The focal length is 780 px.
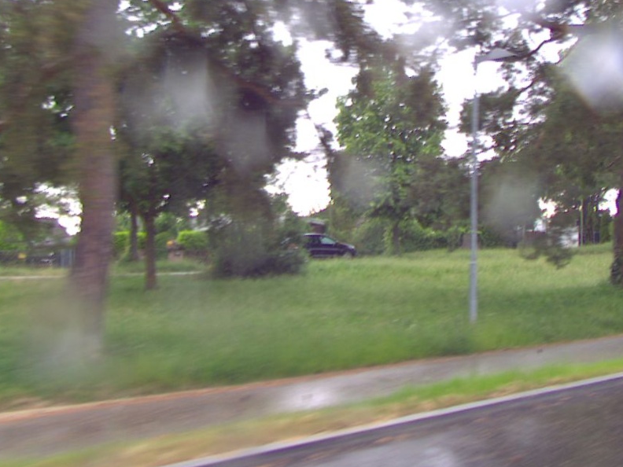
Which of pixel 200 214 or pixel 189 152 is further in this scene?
pixel 200 214

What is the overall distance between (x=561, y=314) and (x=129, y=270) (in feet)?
49.1

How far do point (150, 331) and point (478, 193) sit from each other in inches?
230

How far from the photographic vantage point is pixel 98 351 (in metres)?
9.23

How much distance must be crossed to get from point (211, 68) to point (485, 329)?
18.6 feet

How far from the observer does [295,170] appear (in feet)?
39.9

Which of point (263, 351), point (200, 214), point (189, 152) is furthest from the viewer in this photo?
point (200, 214)

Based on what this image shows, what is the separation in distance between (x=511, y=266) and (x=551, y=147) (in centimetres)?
1471

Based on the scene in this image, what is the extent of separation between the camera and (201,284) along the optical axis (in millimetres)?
21300

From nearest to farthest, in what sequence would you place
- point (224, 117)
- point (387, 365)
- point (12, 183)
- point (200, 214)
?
point (387, 365) → point (12, 183) → point (224, 117) → point (200, 214)

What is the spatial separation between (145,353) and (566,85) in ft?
23.9

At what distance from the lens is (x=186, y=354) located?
32.0 feet

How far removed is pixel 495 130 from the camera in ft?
57.8

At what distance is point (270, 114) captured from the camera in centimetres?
1278

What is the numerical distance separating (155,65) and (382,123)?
25.4 metres

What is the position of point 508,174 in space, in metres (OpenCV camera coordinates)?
(3.58, -1.03, 14.32)

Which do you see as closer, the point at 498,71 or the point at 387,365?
the point at 387,365

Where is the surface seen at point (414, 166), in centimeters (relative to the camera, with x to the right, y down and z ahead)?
(273, -172, 2093)

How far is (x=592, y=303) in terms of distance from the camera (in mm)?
16202

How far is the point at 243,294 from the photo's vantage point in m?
19.0

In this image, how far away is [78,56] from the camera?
8.64 metres

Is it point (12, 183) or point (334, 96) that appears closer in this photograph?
point (12, 183)

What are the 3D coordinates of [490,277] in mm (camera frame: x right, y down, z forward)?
(5558, 1303, 24544)
